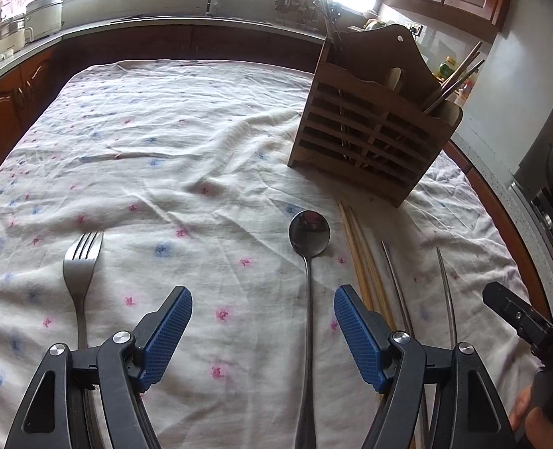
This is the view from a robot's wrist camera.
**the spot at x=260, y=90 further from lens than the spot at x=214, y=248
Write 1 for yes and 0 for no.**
1

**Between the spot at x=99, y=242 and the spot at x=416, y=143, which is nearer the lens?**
spot at x=99, y=242

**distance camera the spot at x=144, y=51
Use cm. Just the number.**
81.8

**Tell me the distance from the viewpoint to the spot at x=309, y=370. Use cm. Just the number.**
13.2

